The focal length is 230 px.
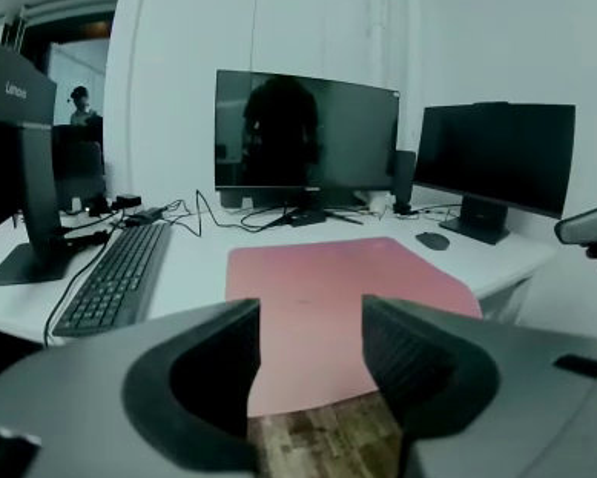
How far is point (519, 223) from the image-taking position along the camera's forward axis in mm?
644

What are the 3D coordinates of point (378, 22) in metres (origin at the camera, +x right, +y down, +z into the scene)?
(0.336, -0.905, 0.677)

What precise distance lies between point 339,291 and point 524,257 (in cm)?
57.0

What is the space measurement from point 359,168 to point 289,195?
0.896ft

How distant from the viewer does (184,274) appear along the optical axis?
1.472ft

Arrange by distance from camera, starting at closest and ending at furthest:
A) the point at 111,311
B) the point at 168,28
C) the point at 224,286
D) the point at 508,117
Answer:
1. the point at 111,311
2. the point at 224,286
3. the point at 508,117
4. the point at 168,28

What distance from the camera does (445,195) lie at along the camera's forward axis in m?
0.954

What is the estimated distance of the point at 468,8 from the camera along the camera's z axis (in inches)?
23.62

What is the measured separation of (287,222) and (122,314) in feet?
1.696

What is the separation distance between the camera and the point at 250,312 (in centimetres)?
8.9

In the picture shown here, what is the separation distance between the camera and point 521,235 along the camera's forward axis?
0.641 metres

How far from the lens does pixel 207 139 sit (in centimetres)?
79.0

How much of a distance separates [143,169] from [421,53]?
132.4 cm

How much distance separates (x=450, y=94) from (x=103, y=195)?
1.606 metres

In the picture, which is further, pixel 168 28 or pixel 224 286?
pixel 168 28

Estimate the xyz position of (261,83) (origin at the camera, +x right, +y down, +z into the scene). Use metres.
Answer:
(-0.116, -0.449, 0.577)

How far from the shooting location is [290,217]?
727 millimetres

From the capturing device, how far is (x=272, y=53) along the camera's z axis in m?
0.717

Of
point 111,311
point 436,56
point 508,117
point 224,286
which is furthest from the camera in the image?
point 436,56

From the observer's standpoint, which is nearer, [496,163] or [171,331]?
[171,331]

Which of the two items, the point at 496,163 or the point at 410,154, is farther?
the point at 410,154

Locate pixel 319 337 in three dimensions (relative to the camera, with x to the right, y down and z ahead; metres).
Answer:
(0.028, 0.136, 0.316)

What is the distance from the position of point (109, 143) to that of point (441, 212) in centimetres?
135.6
